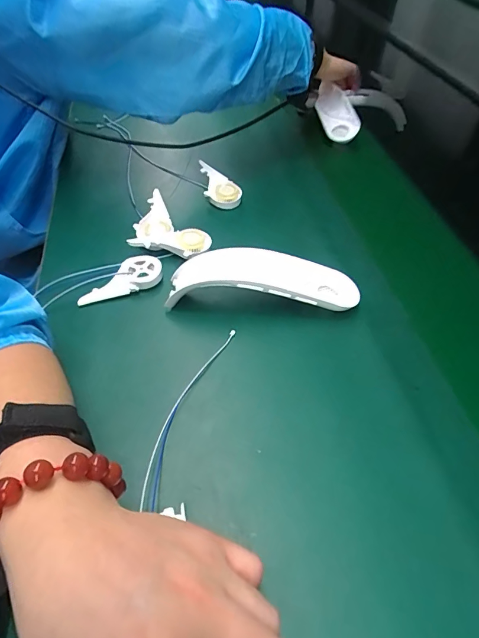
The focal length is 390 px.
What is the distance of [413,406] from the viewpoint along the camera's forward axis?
0.346 metres

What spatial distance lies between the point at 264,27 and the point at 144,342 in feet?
1.292

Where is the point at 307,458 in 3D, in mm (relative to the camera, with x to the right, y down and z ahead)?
(56, 114, 320)

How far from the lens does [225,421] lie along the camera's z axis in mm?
339

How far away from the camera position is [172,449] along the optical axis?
32.0 cm

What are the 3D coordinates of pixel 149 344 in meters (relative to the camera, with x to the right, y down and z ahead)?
(-0.091, 0.025, 0.395)

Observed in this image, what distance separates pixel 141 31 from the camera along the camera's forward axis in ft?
1.408

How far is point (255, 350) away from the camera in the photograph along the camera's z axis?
0.383 m

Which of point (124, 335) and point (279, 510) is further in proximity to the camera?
point (124, 335)

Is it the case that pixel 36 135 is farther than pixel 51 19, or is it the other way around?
pixel 36 135

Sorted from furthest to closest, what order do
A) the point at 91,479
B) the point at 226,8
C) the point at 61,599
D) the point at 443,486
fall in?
1. the point at 226,8
2. the point at 443,486
3. the point at 91,479
4. the point at 61,599

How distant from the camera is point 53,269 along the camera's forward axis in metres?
0.551

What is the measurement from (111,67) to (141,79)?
0.035 metres

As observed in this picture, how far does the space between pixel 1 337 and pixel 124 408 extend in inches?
4.60

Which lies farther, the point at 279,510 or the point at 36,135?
the point at 36,135

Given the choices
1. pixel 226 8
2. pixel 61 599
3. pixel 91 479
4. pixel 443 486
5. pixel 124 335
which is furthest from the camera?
pixel 226 8

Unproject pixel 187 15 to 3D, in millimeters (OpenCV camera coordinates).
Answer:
(-57, -331, 425)

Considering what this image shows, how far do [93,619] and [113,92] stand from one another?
51.8 cm

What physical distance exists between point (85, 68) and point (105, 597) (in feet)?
1.710

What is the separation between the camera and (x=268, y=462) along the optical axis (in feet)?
1.035

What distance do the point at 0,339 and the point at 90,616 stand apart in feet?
0.640

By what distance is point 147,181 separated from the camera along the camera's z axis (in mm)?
604

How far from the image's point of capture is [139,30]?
428 mm
